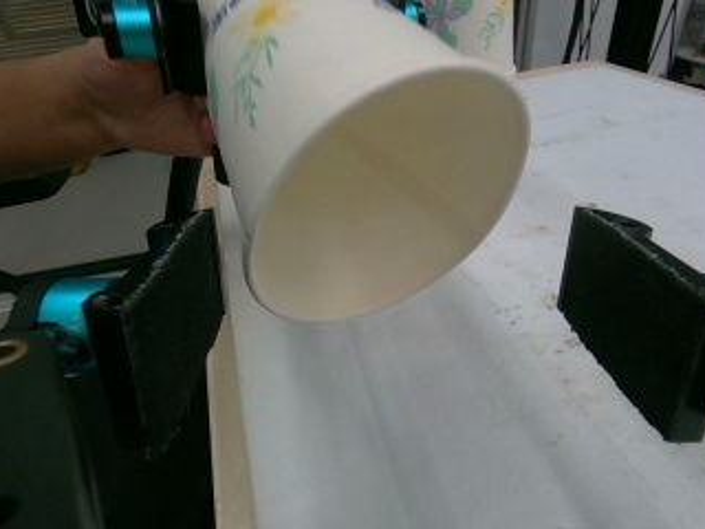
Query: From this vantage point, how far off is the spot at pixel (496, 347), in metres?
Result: 0.239 metres
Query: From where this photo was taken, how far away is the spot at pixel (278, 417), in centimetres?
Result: 21.7 centimetres
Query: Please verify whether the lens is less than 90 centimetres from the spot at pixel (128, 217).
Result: No
